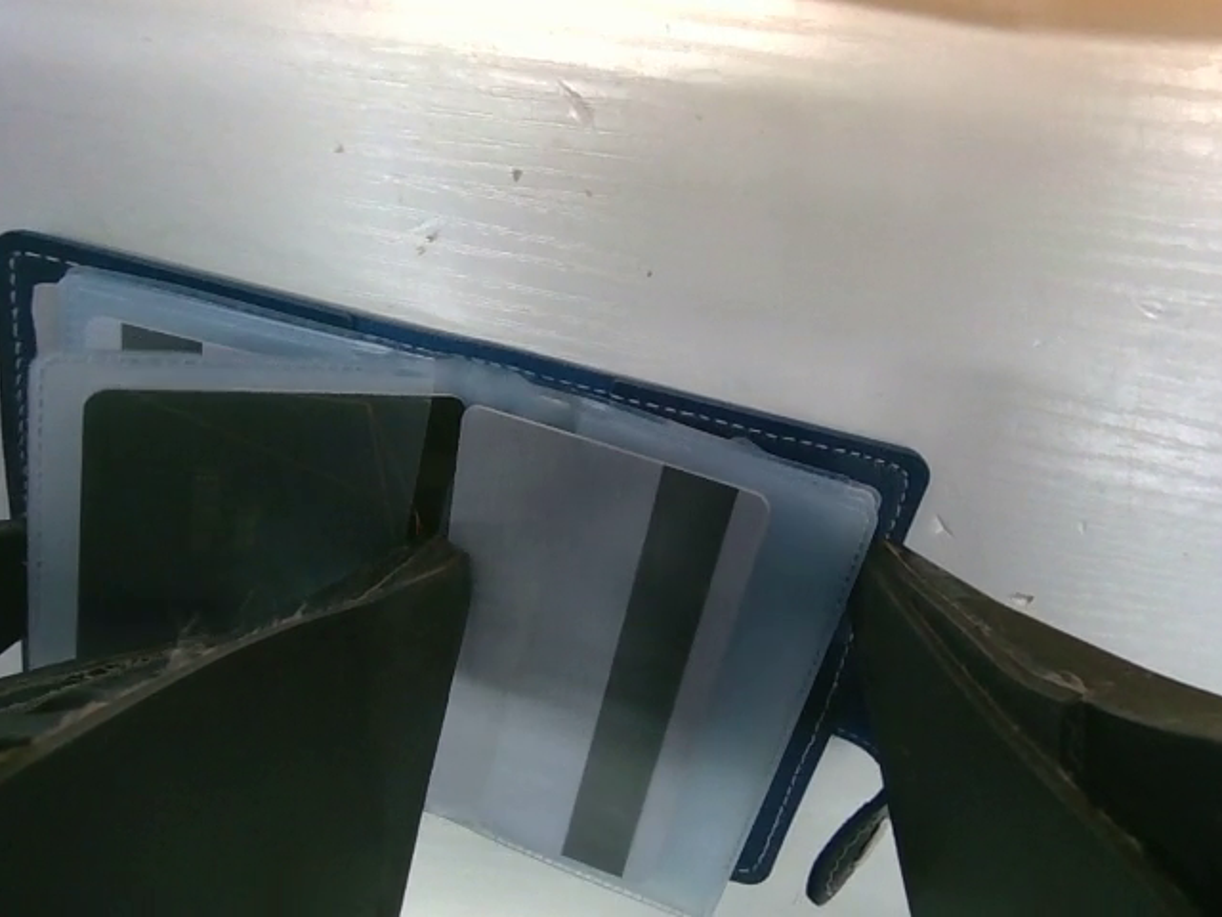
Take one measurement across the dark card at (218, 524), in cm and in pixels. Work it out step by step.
Actual size ≈ 5.8 cm
Endpoints: (80, 523), (439, 528)
Apparent size = √((439 − 80)² + (528 − 523)²) = 359 px
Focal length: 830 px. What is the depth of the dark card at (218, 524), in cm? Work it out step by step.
Depth = focal length × actual size ÷ apparent size = 830 × 5.8 ÷ 359 = 13.4 cm
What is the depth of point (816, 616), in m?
0.145
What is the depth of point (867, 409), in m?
0.146
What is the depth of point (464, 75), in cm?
12.8
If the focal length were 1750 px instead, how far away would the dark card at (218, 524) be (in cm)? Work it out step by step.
Depth = focal length × actual size ÷ apparent size = 1750 × 5.8 ÷ 359 = 28.3 cm
